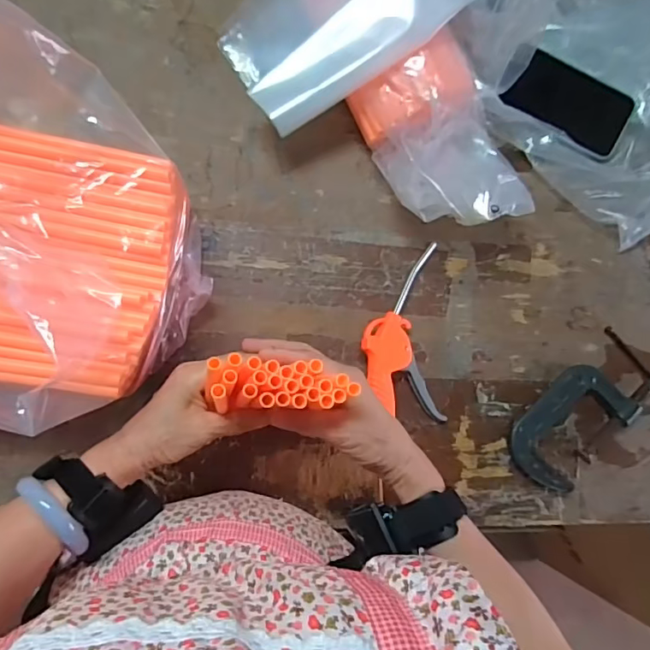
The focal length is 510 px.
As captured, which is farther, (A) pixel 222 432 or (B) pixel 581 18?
(B) pixel 581 18

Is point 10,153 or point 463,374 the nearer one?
point 10,153

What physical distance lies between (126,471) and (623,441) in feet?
1.774

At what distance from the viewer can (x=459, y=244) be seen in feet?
1.970

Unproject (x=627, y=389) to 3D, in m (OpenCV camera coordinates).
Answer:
(0.343, 0.075, 0.610)

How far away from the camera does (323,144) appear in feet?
1.904

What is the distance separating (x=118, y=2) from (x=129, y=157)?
274 millimetres

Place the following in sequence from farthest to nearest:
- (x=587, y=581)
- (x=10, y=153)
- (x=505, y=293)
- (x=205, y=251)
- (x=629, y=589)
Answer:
(x=587, y=581), (x=629, y=589), (x=505, y=293), (x=205, y=251), (x=10, y=153)

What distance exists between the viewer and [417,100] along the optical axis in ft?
1.750

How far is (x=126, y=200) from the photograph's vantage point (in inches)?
15.58

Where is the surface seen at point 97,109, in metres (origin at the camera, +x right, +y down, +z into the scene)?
(-0.176, -0.166, 0.387)

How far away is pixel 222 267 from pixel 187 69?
222 millimetres

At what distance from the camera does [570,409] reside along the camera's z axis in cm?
58.8

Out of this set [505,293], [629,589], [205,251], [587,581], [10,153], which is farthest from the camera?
[587,581]

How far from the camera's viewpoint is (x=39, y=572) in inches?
13.16

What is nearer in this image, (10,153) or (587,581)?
(10,153)

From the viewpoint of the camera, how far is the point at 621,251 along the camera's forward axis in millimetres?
624

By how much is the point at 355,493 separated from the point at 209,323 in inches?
9.50

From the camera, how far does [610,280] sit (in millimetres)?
624

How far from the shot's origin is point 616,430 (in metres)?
0.596

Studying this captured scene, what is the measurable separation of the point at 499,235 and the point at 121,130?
0.420m

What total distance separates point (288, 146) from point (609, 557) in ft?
3.315

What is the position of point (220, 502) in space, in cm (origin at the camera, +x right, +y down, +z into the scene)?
(-9.0, 15.0, 42.1)
